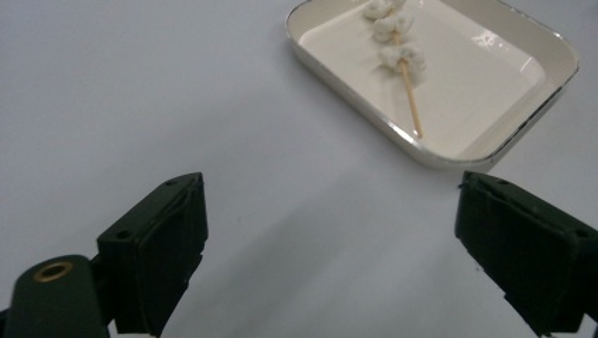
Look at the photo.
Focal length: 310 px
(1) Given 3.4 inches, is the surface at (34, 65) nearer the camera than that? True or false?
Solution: false
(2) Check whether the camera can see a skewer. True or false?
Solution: true
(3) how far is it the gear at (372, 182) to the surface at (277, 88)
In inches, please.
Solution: I can't spot any gear.
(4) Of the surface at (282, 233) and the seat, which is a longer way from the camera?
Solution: I don't see the seat anywhere in the frame.
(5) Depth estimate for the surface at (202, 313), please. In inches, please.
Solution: around 4.8 inches
